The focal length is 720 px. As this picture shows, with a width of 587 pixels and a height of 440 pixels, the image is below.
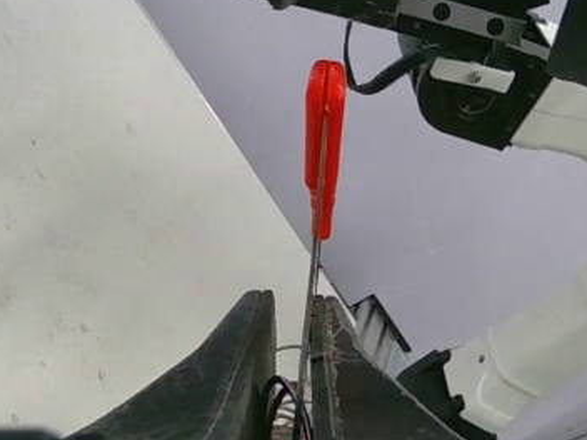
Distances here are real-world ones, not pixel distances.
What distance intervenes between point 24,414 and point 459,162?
59.1cm

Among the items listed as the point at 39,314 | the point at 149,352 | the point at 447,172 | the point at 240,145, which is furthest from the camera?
the point at 240,145

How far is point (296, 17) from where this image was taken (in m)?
0.851

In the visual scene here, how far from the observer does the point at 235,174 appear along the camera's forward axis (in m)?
0.805

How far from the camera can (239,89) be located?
0.896 m

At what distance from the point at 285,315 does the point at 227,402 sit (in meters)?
0.649

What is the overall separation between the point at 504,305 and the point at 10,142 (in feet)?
2.030

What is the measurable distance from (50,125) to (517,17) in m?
0.413

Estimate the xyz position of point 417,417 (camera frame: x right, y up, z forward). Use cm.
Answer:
(1.4, -2.3, 8.3)

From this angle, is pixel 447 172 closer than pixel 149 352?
No

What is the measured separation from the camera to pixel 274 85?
0.883 meters

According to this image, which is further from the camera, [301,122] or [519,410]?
[301,122]

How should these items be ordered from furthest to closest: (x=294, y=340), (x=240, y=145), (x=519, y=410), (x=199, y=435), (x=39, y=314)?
(x=240, y=145) > (x=294, y=340) > (x=519, y=410) > (x=39, y=314) > (x=199, y=435)

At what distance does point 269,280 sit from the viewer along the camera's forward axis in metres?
0.740

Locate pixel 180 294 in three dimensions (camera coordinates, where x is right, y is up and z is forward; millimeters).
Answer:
(-92, -61, 601)

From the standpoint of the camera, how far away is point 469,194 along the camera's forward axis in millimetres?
862

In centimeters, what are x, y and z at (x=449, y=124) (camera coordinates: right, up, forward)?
(7.9, 4.8, 36.1)

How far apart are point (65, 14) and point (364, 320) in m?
0.490

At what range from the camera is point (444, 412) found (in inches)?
22.78

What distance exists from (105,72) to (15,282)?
0.934 feet

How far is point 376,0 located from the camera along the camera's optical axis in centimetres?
25.3

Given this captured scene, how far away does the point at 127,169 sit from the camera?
0.631 meters

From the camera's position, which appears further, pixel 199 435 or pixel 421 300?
pixel 421 300
